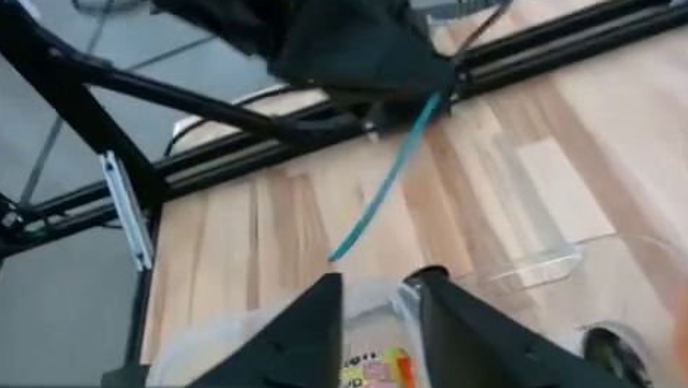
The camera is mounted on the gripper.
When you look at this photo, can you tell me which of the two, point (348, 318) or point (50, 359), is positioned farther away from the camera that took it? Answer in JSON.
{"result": "point (50, 359)"}
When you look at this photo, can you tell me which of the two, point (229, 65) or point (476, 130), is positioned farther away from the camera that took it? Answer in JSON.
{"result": "point (229, 65)"}
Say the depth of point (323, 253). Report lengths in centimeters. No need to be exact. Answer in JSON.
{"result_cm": 52}
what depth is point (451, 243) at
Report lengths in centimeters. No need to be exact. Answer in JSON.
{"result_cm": 48}
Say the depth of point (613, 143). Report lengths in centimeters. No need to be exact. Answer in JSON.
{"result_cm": 50}
